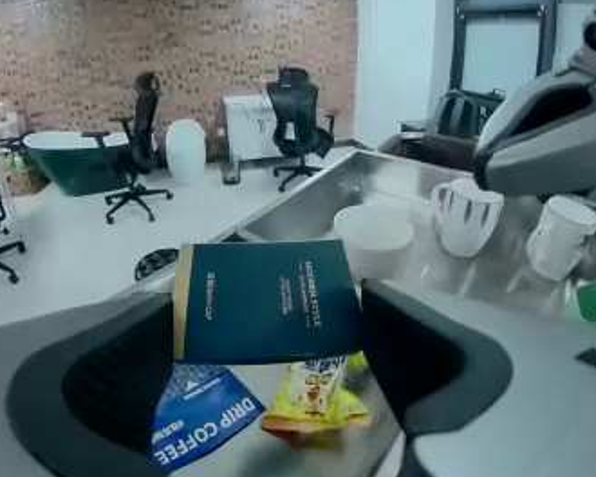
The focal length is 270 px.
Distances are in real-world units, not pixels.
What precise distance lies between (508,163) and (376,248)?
0.152m

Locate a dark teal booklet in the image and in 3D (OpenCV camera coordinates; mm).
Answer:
(266,299), at (-12, 24, 108)

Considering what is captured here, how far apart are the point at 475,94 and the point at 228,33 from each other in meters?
2.706

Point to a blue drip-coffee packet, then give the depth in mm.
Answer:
(204, 409), 206 mm

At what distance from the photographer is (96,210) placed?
2172 mm

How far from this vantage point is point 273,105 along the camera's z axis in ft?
7.509

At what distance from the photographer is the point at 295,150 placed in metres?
2.547

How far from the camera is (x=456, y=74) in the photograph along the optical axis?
2244mm

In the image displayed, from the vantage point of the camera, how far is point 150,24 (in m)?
2.034

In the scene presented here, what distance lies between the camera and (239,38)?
2.478 m

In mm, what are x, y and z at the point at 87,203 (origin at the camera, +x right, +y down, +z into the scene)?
(-2069, -237, 2249)

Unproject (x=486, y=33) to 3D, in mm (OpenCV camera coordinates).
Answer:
(1826, -1718, 1798)

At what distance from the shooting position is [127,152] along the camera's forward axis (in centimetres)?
188.1

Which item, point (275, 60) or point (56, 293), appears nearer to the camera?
point (56, 293)

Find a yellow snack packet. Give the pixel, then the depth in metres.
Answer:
[318, 392], 0.195 metres

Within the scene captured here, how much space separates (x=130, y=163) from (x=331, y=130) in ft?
6.008

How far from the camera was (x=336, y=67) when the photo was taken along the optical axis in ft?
10.255

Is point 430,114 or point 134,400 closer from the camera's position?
point 134,400

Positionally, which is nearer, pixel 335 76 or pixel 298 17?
pixel 298 17

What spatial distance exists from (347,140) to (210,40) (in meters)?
2.366
